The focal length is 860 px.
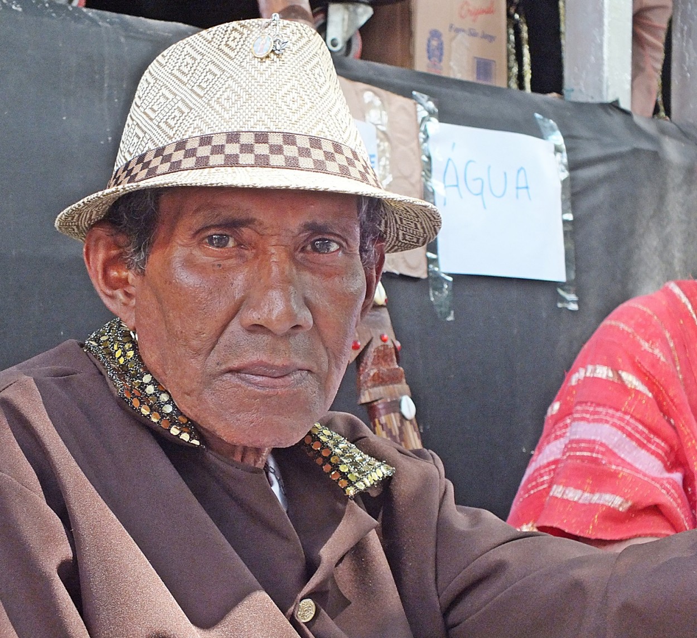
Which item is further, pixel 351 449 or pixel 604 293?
pixel 604 293

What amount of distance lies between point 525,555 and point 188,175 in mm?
932

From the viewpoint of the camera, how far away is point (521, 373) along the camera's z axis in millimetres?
3186

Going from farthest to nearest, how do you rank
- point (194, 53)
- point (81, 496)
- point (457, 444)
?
point (457, 444) → point (194, 53) → point (81, 496)

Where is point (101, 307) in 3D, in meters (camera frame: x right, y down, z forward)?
(-0.66, -0.03, 2.32)

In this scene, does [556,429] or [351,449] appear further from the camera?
[556,429]

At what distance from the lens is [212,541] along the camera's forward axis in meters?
1.32

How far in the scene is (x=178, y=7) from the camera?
2.85m

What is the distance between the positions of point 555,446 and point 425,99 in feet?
4.58

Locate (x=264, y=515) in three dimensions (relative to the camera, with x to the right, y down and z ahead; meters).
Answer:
(-0.14, 0.33, 1.46)

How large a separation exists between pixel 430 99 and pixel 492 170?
1.18ft

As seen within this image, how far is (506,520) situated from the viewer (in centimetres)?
315

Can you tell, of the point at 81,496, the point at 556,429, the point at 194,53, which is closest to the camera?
the point at 81,496

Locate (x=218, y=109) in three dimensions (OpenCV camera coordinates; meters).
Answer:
(-0.22, -0.35, 1.43)

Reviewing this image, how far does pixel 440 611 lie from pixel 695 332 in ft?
3.48

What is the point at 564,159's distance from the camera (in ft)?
11.0

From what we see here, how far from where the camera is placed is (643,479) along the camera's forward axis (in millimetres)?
1937

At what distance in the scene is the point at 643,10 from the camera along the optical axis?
394cm

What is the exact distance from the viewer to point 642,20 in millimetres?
3977

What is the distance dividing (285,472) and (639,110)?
302cm

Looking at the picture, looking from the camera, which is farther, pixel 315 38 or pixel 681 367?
pixel 681 367

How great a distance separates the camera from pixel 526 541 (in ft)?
5.50

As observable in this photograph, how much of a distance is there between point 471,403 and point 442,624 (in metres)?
1.45
